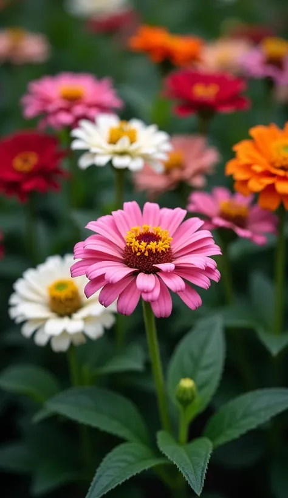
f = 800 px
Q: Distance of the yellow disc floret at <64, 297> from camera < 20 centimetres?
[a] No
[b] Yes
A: [a]
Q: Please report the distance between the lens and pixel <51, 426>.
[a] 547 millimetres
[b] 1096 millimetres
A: [a]
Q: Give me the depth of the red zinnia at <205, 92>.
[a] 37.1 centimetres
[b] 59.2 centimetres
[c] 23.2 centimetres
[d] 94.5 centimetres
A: [b]
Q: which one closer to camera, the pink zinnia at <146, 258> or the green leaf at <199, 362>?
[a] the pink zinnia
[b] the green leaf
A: [a]
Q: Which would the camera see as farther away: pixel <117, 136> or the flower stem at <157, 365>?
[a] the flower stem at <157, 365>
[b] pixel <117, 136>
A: [b]
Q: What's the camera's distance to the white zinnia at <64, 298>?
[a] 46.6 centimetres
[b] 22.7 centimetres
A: [a]
